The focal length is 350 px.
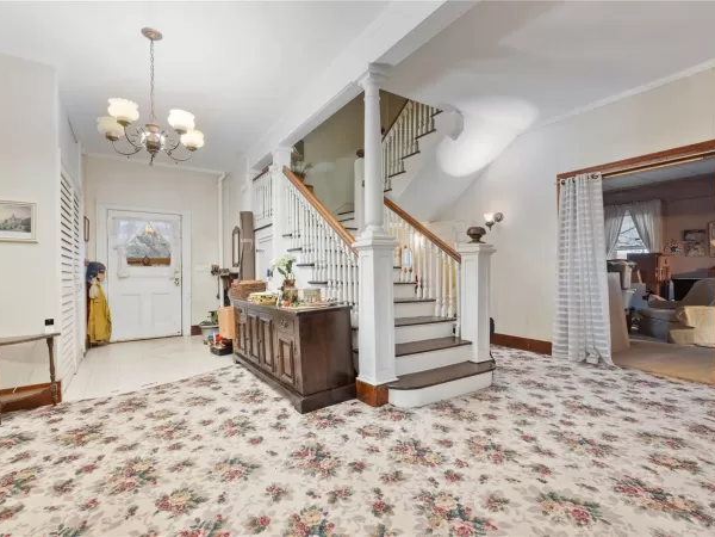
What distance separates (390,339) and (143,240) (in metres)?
4.86

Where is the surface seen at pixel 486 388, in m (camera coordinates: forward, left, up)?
(3.19, -1.14, -1.06)

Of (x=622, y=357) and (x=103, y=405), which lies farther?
(x=622, y=357)

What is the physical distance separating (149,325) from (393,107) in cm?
556

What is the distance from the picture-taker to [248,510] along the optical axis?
1574 millimetres

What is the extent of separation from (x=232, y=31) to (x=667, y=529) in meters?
3.78

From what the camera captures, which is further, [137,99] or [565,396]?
[137,99]

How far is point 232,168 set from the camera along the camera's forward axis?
5999mm

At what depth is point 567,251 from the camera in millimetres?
4207

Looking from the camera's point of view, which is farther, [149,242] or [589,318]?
[149,242]

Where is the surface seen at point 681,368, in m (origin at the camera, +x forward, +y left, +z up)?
(3.93, -3.46, -1.07)

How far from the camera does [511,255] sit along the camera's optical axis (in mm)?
4921

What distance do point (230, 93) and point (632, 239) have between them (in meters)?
8.41

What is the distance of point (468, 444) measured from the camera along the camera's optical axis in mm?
2174

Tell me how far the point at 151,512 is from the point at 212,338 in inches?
146

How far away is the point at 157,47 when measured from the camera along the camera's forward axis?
2776mm

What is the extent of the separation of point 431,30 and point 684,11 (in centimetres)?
190

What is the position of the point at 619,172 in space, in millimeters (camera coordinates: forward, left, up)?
(3957, -2831, 1042)

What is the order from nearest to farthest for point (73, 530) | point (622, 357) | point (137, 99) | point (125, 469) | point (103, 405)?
point (73, 530)
point (125, 469)
point (103, 405)
point (137, 99)
point (622, 357)

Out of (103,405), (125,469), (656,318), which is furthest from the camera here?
(656,318)

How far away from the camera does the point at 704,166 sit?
5.66 m

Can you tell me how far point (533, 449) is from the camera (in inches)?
83.8

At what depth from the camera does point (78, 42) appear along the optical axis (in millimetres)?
2701
